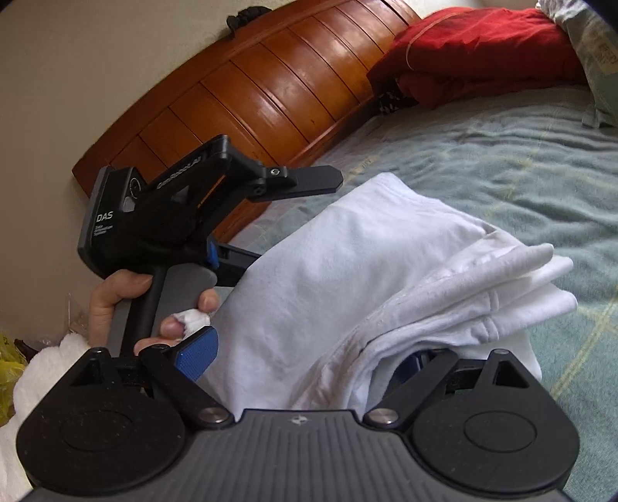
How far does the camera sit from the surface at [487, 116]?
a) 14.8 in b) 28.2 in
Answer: a
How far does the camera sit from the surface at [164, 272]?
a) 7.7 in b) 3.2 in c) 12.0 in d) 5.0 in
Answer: a
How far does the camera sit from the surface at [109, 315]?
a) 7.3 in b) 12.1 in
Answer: a
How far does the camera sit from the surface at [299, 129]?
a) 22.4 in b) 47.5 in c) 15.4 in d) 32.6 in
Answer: d
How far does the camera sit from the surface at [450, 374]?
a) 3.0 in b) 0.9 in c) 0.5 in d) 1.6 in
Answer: a
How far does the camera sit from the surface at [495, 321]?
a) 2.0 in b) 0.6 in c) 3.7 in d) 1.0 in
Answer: c
